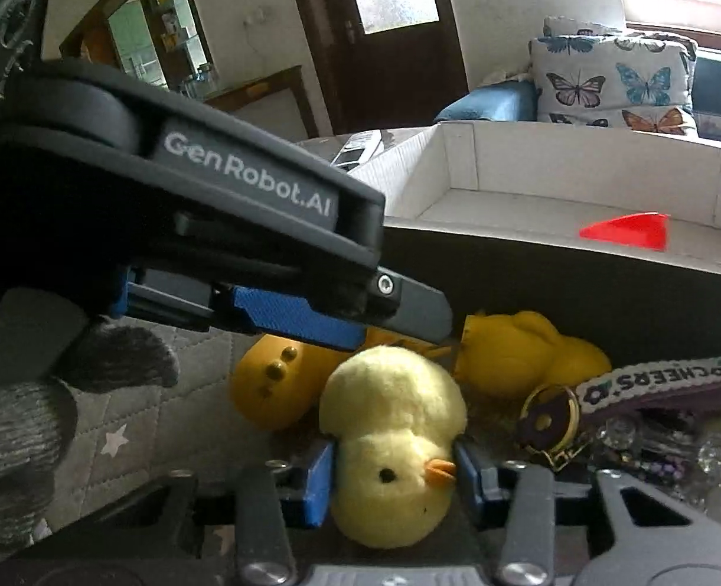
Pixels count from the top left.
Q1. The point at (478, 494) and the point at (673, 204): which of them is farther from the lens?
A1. point at (673, 204)

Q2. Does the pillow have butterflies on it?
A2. Yes, it does

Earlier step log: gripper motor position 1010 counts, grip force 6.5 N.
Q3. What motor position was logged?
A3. The logged gripper motor position was 1010 counts.

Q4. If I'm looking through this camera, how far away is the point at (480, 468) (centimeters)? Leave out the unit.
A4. 9.6

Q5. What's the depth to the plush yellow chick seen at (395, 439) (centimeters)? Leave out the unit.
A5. 12.2

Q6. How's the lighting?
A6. Dim indoor light, brighter at the window

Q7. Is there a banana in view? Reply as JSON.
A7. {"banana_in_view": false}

